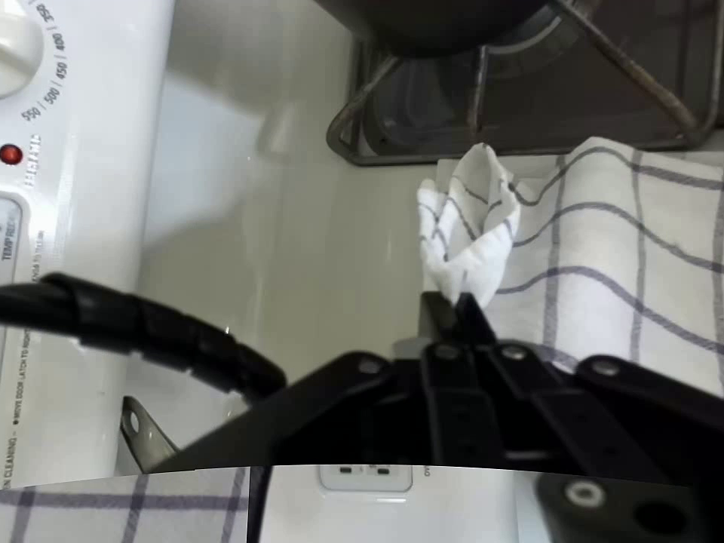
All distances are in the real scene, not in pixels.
(1) Tell me how far it is between point (613, 467) and point (124, 265).
Solution: approximately 10.3 inches
(2) Estimate, in the real 3D scene, the distance from point (293, 513) to point (355, 49).
Solution: approximately 13.7 inches
(3) Say the depth of point (473, 137).
Solution: approximately 12.2 inches
(4) Tell me how far into the scene point (293, 513) sits, measured from the camera.
Solution: approximately 3.6 inches
(5) Checking: how far is point (561, 403) from point (6, 420)?
Solution: approximately 9.8 inches
(6) Could you estimate how far point (613, 467) is from the camera?
Solution: approximately 3.3 inches
